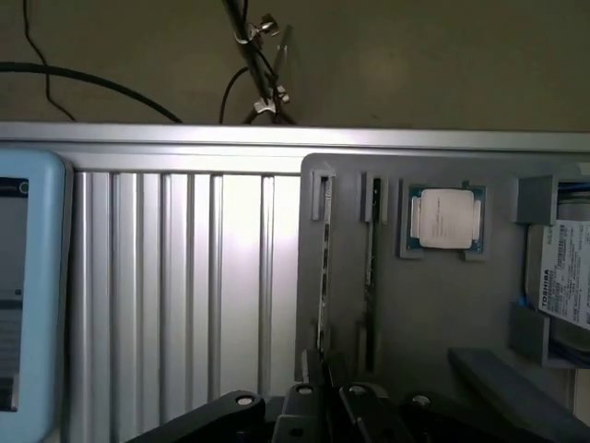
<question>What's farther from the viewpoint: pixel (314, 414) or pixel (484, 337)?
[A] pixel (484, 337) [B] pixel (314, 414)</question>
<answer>[A] pixel (484, 337)</answer>
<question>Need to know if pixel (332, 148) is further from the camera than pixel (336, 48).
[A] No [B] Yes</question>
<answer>[A] No</answer>
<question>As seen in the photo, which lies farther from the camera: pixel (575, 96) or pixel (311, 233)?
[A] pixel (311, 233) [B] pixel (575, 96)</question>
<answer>[B] pixel (575, 96)</answer>
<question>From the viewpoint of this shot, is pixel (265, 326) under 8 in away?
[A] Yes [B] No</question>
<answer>[B] No</answer>
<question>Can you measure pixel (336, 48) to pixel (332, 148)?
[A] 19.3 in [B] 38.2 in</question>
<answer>[B] 38.2 in</answer>
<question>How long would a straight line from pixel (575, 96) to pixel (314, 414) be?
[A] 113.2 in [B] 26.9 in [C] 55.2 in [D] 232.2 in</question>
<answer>[C] 55.2 in</answer>
